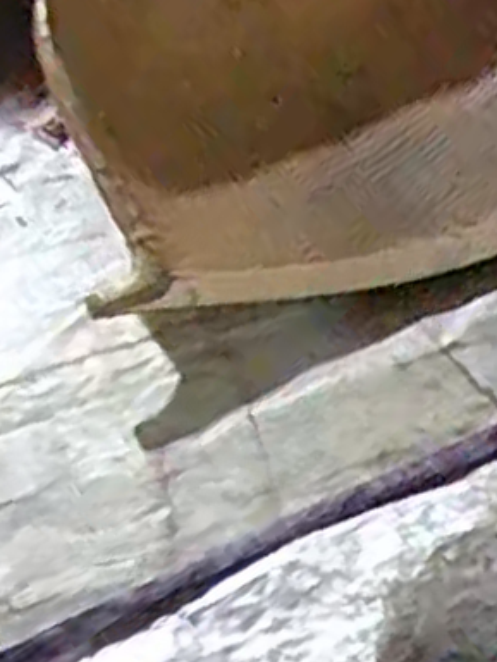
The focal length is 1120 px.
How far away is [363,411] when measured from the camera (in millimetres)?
990

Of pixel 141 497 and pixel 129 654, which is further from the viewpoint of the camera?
pixel 141 497

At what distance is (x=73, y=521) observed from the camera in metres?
0.90

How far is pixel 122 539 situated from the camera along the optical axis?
889mm

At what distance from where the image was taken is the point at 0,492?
36.38 inches

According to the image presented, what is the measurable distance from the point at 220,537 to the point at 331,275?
31.3cm

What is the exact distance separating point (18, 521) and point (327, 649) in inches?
10.79

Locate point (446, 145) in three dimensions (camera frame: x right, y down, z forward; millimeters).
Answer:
(224, -208, 1290)

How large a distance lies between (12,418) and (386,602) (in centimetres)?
37.4

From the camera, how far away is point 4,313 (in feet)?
3.63

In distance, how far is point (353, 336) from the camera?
108.7 cm

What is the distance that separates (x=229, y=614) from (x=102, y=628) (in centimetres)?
9.5

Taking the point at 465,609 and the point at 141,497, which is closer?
the point at 465,609

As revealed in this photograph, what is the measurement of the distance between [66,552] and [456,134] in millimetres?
684

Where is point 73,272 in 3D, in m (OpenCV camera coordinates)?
(-0.177, -0.058, 1.146)

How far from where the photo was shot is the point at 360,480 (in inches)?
36.59

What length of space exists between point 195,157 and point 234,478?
41.8 cm

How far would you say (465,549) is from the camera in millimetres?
862

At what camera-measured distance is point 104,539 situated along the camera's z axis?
888 mm

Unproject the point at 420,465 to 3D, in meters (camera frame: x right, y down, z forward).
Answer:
(0.145, 0.113, 0.940)
